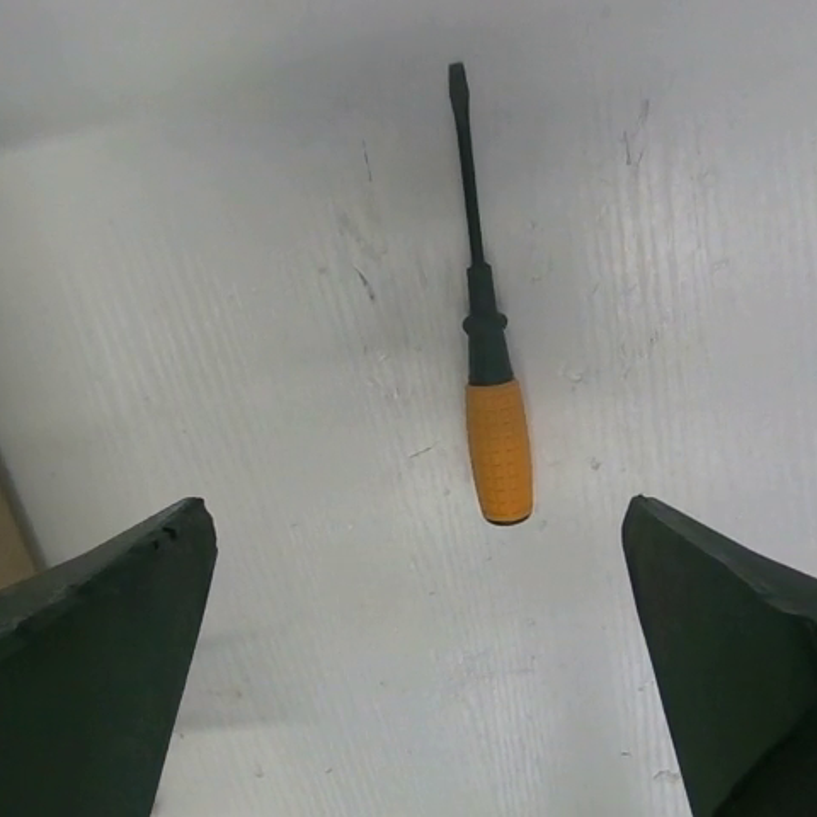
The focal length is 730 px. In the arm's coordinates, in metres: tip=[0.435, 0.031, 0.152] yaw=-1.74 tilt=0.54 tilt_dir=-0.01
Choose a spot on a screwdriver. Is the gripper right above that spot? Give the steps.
Screwdriver: pixel (497, 434)
Going straight down, the gripper lands at: (458, 340)
Error right in the image ≈ 0.016 m
Error up in the image ≈ -0.029 m
Image right, in the arm's axes = (cos(yaw), sin(yaw)) = (cos(-1.74), sin(-1.74)) = (-0.168, -0.986)
Image up, in the arm's axes = (-sin(yaw), cos(yaw)) = (0.986, -0.168)
Move = error right × image right + error up × image up = 0.016 × (-0.168, -0.986) + (-0.029) × (0.986, -0.168) = (-0.031, -0.011) m
New position = tip + move = (0.435, 0.031) + (-0.031, -0.011) = (0.404, 0.020) m
Length of the move = √((-0.031)² + (-0.011)²) = 0.033 m
Lined up (within 0.02 m)? 0.033 ≥ 0.02, so no
